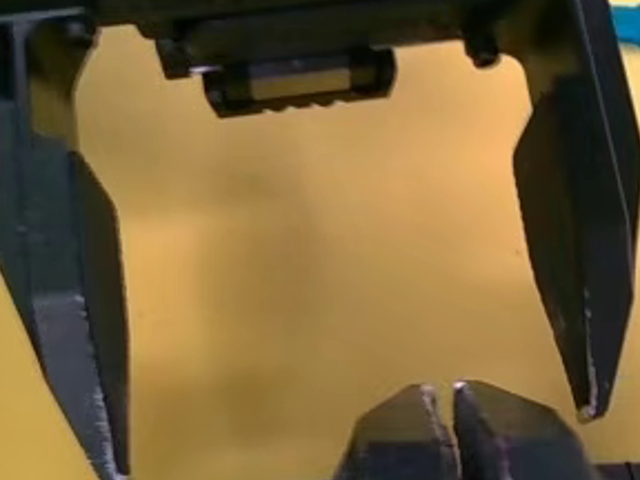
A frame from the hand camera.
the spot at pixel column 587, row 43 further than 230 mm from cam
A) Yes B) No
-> B
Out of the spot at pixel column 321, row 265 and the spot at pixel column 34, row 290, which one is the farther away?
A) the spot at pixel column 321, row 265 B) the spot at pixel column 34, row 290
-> A
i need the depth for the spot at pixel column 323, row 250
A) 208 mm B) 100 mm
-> A
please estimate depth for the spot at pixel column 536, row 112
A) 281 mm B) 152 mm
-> B
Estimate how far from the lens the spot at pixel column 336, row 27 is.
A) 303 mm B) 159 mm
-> B
